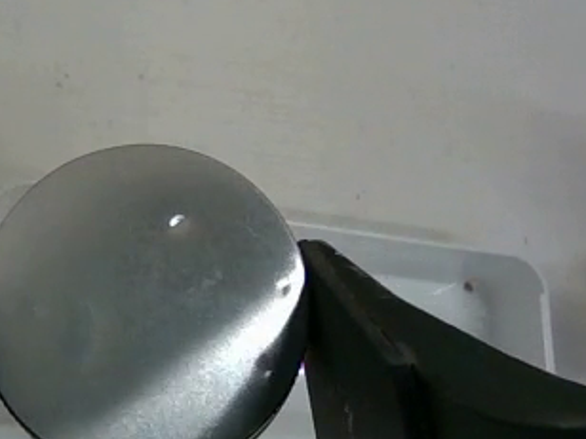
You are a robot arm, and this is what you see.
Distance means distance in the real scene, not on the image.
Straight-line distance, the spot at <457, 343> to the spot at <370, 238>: 269 millimeters.
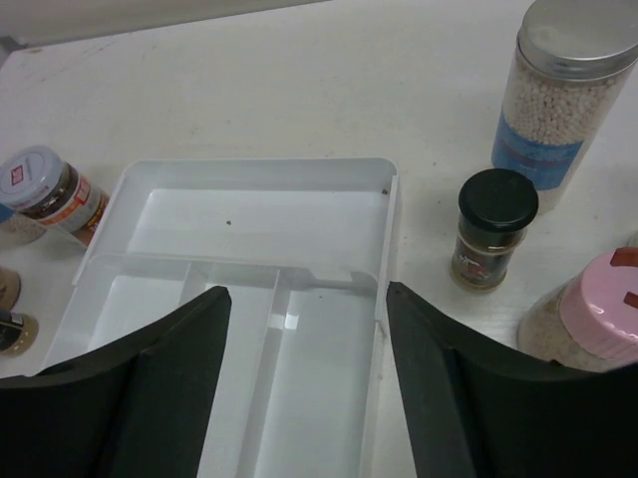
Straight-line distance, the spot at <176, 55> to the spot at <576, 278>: 543 millimeters.
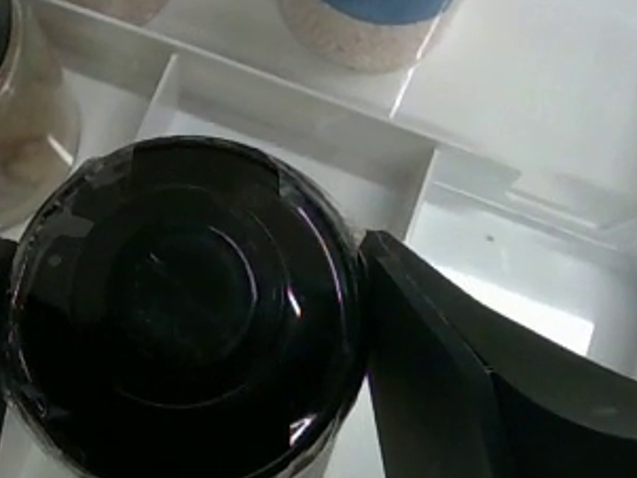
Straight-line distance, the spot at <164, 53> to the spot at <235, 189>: 126 millimeters.
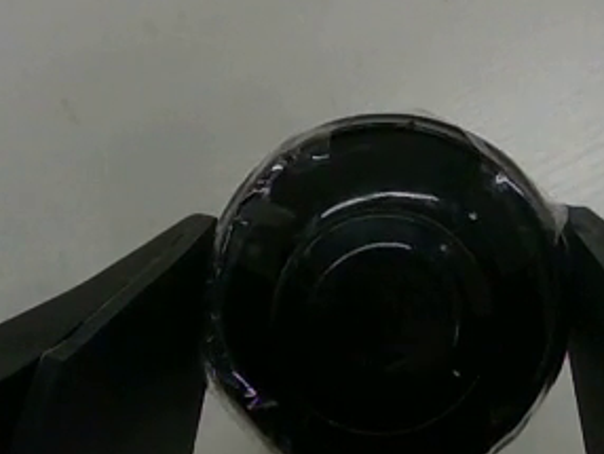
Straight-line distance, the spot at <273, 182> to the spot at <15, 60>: 250 millimeters.
